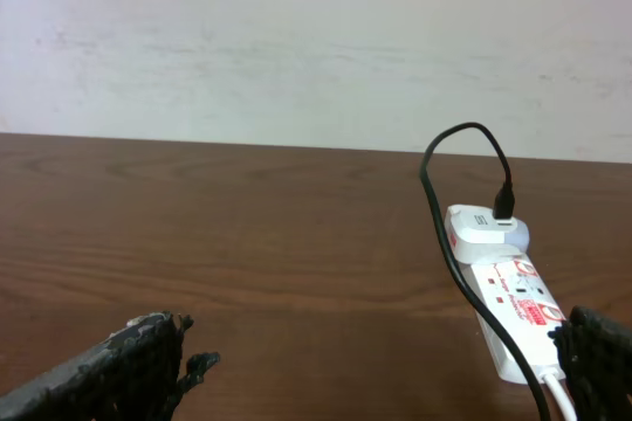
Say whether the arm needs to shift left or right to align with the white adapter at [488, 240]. Right.
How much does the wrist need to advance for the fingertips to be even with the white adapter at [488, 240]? About 219 mm.
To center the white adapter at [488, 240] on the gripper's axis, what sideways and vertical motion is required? 107 mm to the right, then 91 mm down.
